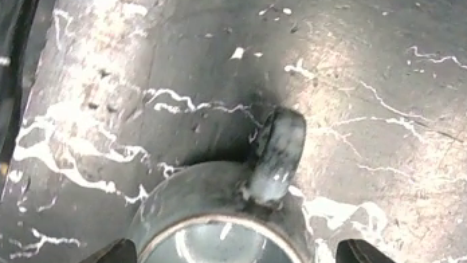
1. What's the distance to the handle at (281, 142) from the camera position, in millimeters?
222 mm
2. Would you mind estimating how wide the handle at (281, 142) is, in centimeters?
2.0 cm
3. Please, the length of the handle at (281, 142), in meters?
0.042 m
